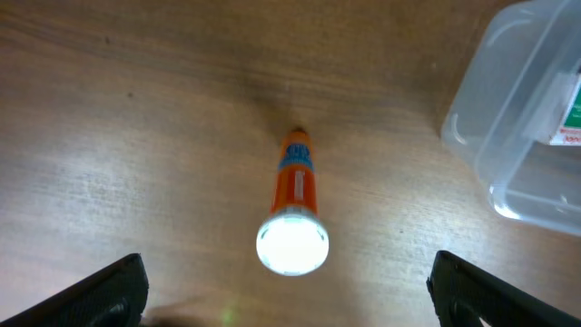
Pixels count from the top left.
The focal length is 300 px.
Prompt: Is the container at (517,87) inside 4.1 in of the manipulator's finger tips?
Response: No

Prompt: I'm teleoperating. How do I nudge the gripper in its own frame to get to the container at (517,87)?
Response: Right: 5.2 in, up: 1.5 in and forward: 3.9 in

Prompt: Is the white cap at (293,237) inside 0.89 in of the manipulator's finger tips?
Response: No

